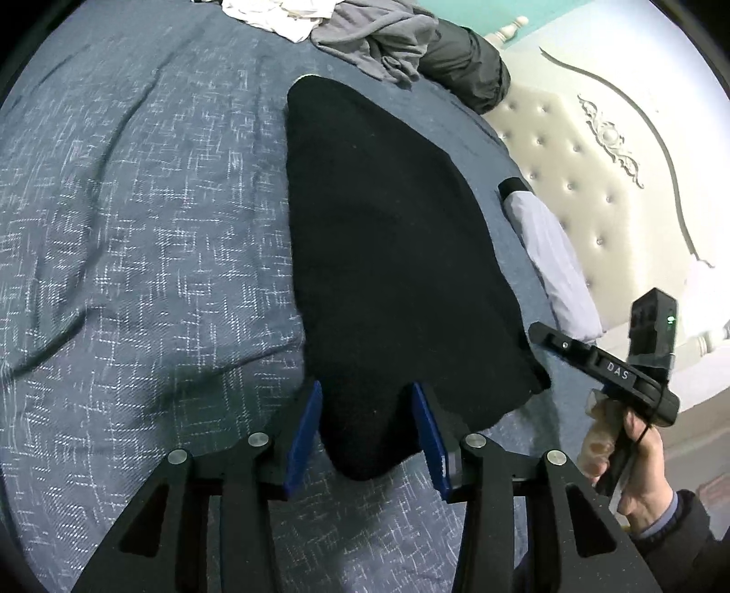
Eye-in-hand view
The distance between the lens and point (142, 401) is 9.0 cm.
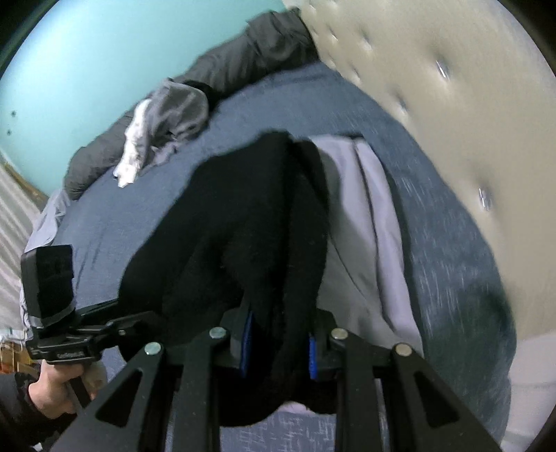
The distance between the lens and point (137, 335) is 12.5 cm.
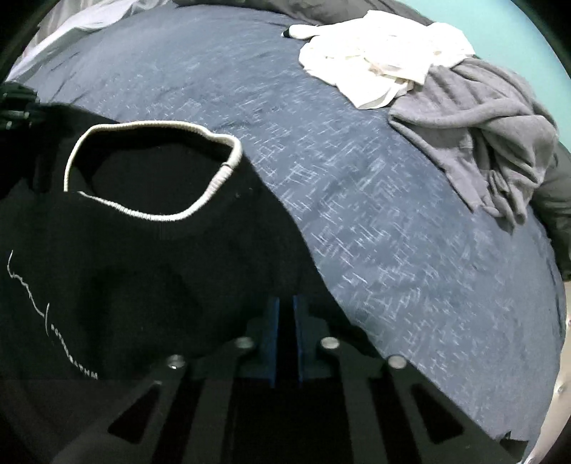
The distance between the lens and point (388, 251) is 15.8 cm.
